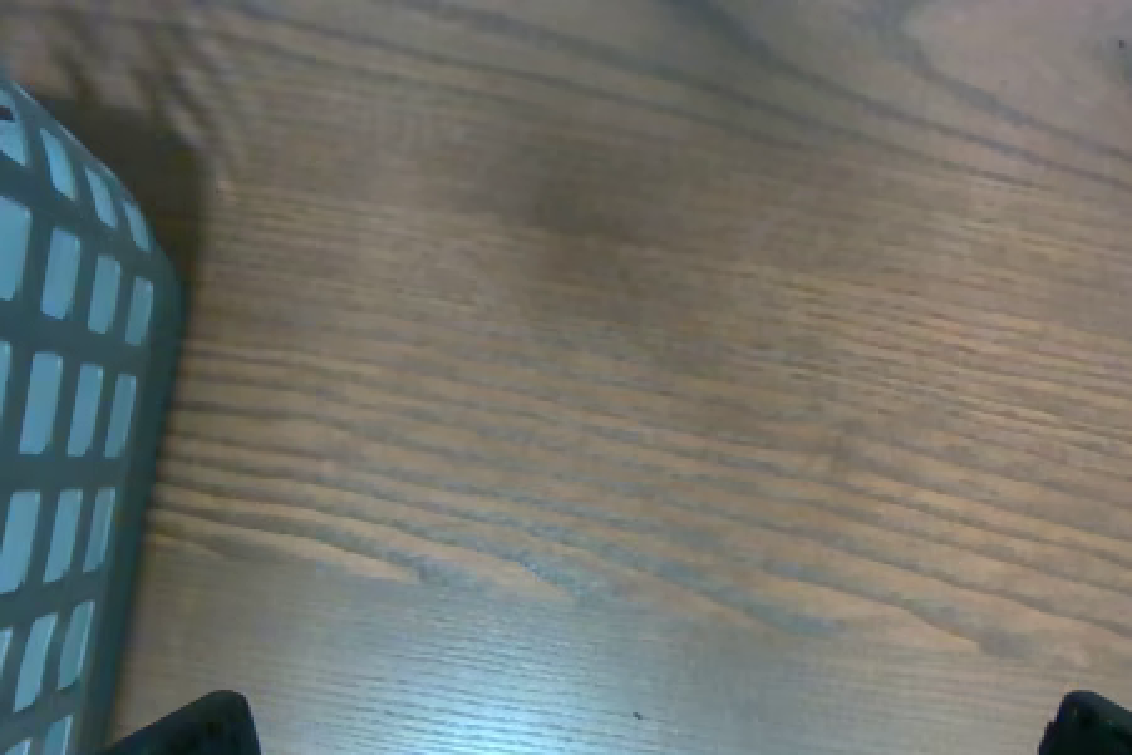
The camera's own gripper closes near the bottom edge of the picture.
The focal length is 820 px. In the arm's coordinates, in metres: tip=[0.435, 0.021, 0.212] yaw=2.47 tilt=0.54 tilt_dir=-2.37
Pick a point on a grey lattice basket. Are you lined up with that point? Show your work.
Grey lattice basket: at (3, 284)
Going straight down, the gripper lands at: (595, 586)
Gap right in the image ≈ -0.141 m
Gap up in the image ≈ 0.078 m
Image right, in the arm's axes = (cos(yaw), sin(yaw)) = (cos(2.47), sin(2.47)) = (-0.783, 0.622)
Image up, in the arm's axes = (-sin(yaw), cos(yaw)) = (-0.622, -0.783)
Move = gap right × image right + gap up × image up = -0.141 × (-0.783, 0.622) + 0.078 × (-0.622, -0.783) = (0.062, -0.149) m
New position = tip + move = (0.435, 0.021) + (0.062, -0.149) = (0.497, -0.128) m
Length of the move = √(0.062² + (-0.149)²) = 0.161 m
Lined up (within 0.02 m)? 0.161 ≥ 0.02, so no
